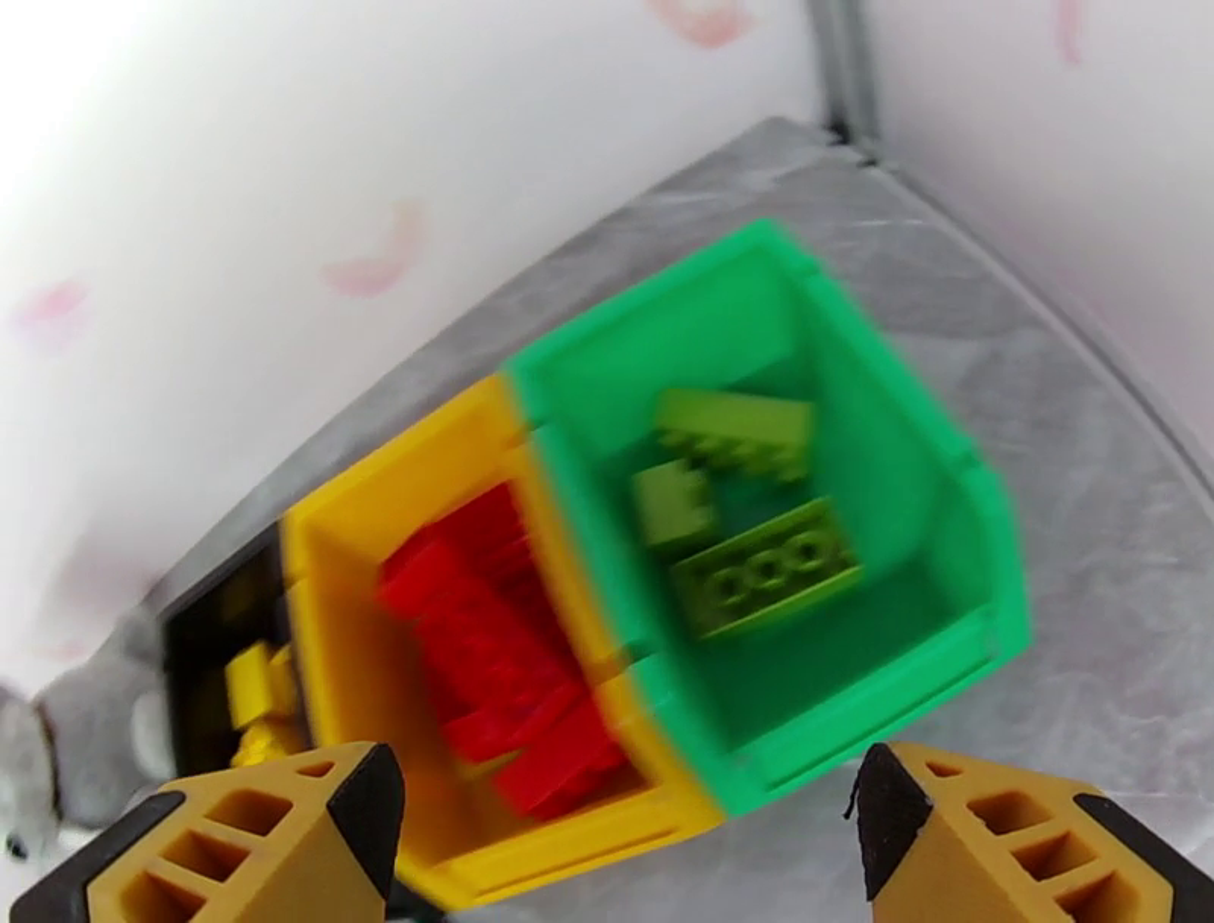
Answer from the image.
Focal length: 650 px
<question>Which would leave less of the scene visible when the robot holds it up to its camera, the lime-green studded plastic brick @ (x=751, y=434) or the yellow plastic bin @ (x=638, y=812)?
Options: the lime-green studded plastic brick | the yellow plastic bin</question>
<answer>the yellow plastic bin</answer>
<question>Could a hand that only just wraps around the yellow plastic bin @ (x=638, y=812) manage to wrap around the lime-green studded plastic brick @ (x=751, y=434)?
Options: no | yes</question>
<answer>yes</answer>
